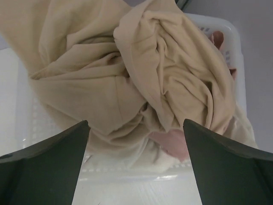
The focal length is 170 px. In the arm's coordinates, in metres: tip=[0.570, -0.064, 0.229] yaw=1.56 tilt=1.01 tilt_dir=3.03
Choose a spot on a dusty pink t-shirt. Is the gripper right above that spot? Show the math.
Dusty pink t-shirt: pixel (174, 143)
Going straight down, the gripper lands at: (130, 123)
Gap right in the picture ≈ 0.067 m
Gap up in the picture ≈ -0.028 m
Picture right, in the arm's axes = (cos(yaw), sin(yaw)) = (cos(1.56), sin(1.56)) = (0.011, 1.000)
Picture up, in the arm's axes = (-sin(yaw), cos(yaw)) = (-1.000, 0.011)
Move = gap right · picture right + gap up · picture up = 0.067 · (0.011, 1.000) + (-0.028) · (-1.000, 0.011) = (0.029, 0.067) m
New position = tip + move = (0.570, -0.064) + (0.029, 0.067) = (0.599, 0.003) m
Length of the move = √(0.029² + 0.067²) = 0.073 m
Lined up (within 0.02 m)? 0.073 ≥ 0.02, so no
